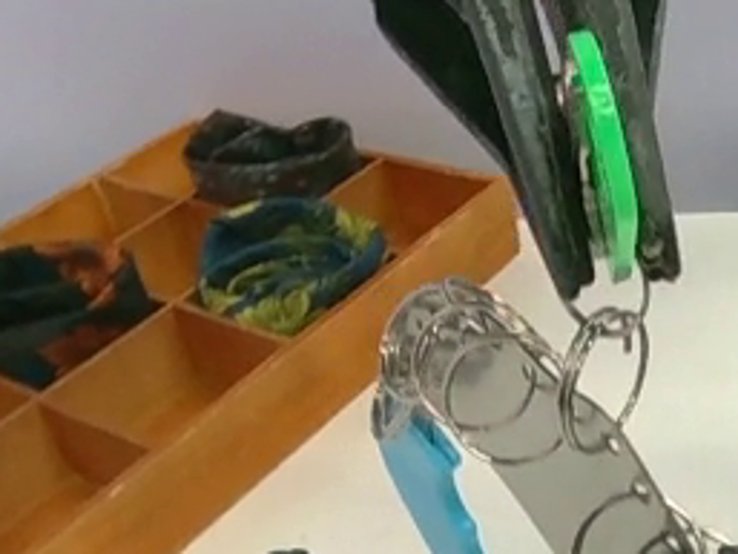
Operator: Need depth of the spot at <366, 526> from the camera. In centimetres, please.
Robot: 48.2 centimetres
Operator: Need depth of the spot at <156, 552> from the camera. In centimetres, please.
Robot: 48.3 centimetres
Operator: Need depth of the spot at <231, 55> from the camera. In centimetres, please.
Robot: 76.3 centimetres
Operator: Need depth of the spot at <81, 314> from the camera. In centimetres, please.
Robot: 55.0 centimetres
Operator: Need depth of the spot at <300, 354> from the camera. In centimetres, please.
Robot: 52.7 centimetres
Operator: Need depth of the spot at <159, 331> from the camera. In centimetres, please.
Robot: 57.3 centimetres
